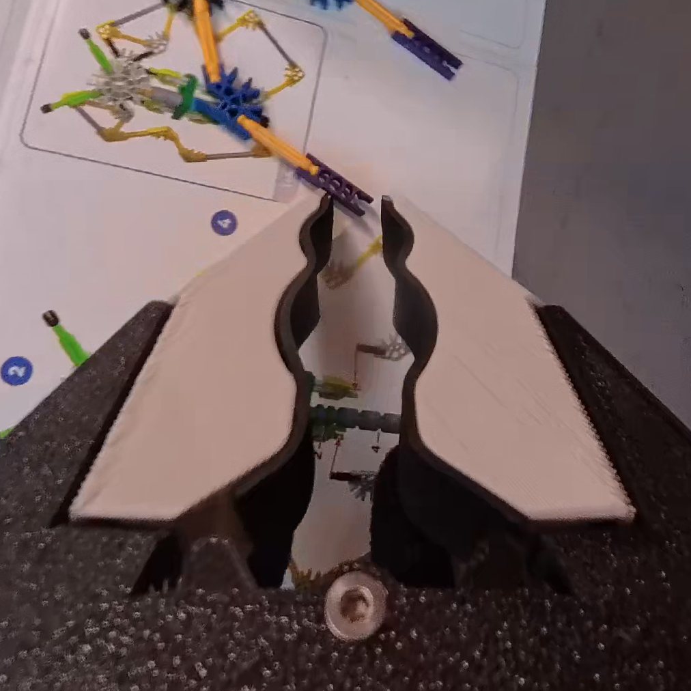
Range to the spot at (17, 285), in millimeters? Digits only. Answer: 137
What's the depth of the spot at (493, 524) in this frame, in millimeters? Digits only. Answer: 70
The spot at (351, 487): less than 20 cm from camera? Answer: yes
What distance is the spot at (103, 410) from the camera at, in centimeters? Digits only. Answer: 8.0
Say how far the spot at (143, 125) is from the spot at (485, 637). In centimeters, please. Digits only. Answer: 13.7
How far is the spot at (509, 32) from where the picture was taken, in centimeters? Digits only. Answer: 16.1
